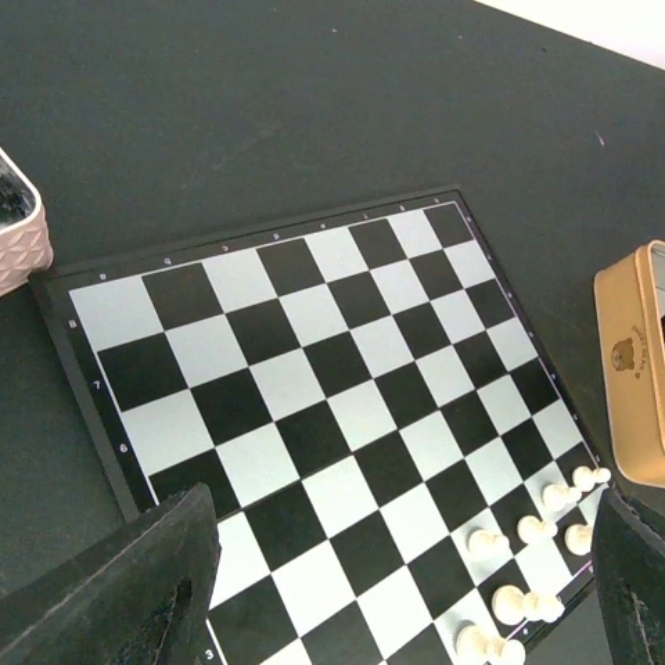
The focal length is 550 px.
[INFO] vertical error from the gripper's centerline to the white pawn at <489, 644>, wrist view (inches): down: 7.0
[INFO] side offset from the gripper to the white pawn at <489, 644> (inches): right: 1.5
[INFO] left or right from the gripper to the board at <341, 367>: left
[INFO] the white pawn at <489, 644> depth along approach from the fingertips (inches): 3.9
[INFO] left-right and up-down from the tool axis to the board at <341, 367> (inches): left: 1.5 and down: 3.0
